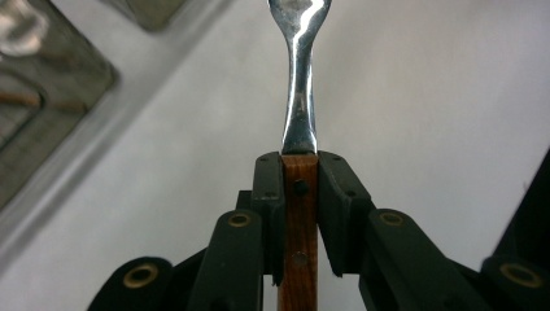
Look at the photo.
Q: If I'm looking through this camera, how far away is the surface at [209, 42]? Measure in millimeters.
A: 182 mm, roughly.
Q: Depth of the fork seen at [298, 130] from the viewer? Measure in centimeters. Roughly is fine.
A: Looks like 9 cm.
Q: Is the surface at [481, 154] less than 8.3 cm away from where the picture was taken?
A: No
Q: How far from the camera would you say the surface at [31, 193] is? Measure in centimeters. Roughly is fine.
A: Roughly 16 cm from the viewpoint.
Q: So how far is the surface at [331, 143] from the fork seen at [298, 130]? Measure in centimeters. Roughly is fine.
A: It's about 8 cm.
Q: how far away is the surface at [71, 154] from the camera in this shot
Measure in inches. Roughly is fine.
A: It's roughly 6 in from the lens.
